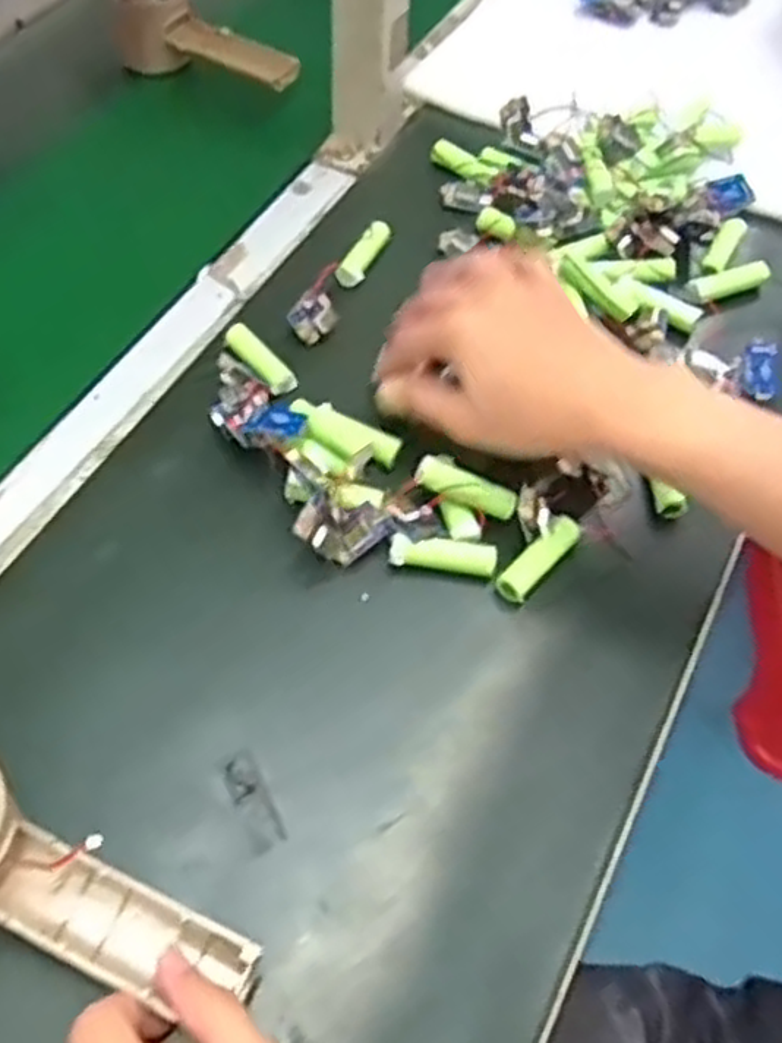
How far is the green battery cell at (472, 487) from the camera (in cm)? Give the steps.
Edges: (417, 466), (514, 516)
Actual span: about 5.3 cm
Span in the image = sqrt((514 - 417)^2 + (516 - 466)^2) = 109 px
Focal length: about 950 px
Depth = focal length * actual span / span in the image = 950 * 5.3 / 109 = 46.2 cm
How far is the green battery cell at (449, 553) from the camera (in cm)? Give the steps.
Edges: (389, 547), (497, 563)
Actual span: about 5.3 cm
Span in the image = sqrt((497 - 389)^2 + (563 - 547)^2) = 109 px
Depth = focal length * actual span / span in the image = 950 * 5.3 / 109 = 46.2 cm
